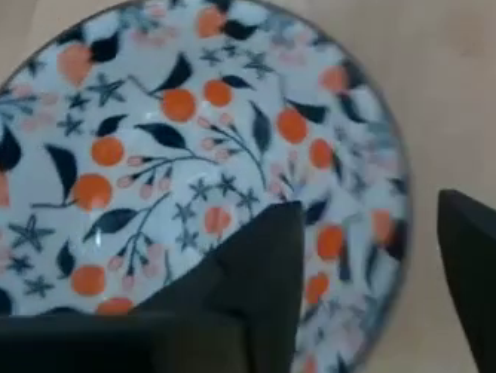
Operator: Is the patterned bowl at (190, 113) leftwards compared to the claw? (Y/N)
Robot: Y
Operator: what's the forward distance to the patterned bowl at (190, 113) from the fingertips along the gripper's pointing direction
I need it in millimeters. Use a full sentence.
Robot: The axial distance from the jaws to the patterned bowl at (190, 113) is 59mm.
